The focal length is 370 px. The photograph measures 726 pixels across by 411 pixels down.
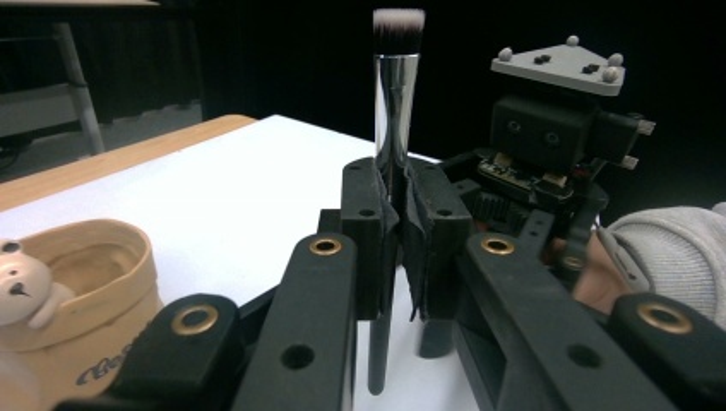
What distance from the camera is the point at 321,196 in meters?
0.422

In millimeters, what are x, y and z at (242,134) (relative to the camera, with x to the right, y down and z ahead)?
(-180, -106, 552)

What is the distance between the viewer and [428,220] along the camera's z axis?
0.267 feet

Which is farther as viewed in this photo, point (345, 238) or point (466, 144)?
point (466, 144)

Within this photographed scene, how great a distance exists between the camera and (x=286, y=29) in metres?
1.129

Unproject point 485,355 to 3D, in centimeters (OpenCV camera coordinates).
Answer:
(2.5, 3.1, 7.6)

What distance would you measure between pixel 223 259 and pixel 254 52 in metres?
1.111

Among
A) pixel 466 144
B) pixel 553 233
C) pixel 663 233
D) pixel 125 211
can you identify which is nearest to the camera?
pixel 553 233

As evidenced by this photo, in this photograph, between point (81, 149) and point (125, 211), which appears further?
point (81, 149)

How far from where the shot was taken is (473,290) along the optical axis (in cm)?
7.4

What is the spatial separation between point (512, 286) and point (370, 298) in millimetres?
36

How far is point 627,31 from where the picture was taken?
2.197 feet

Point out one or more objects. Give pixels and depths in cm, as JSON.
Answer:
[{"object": "makeup brush", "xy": [398, 86], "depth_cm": 8.7}]

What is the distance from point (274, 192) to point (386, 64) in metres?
0.351

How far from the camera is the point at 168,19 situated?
3.957ft

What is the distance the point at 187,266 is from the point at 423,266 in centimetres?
26.9

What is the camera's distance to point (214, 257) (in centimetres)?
31.4

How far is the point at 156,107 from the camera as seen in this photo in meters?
2.192
